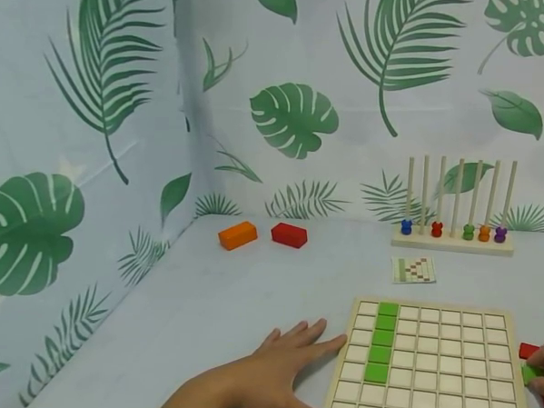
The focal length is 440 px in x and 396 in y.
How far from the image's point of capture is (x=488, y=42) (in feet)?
1.856

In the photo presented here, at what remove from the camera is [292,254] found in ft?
2.510

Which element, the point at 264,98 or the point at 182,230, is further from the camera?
the point at 182,230

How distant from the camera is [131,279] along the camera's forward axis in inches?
28.75

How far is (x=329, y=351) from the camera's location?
0.532 m

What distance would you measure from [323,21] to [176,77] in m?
0.228

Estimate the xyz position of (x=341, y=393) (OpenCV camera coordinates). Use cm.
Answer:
(7.9, 24.1, 49.5)

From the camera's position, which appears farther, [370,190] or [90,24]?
[370,190]

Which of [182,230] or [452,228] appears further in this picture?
[182,230]

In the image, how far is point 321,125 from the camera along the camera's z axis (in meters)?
0.729

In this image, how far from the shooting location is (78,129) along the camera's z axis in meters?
0.538

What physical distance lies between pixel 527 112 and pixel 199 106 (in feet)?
1.736

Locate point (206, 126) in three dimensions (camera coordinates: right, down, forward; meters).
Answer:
(-0.107, -0.148, 0.805)

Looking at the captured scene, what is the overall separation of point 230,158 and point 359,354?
452 millimetres

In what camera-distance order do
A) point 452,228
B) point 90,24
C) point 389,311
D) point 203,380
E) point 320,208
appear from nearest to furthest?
point 203,380
point 90,24
point 389,311
point 452,228
point 320,208

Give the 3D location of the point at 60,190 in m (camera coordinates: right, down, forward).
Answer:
(-0.219, -0.016, 0.530)

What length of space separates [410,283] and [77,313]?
450 millimetres

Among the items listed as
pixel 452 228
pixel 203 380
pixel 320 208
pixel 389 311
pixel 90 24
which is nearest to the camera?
pixel 203 380

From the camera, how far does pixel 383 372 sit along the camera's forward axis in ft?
1.667

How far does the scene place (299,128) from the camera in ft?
2.424

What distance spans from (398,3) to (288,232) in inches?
17.14

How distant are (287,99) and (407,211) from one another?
29.4 centimetres

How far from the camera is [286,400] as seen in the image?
0.454 metres
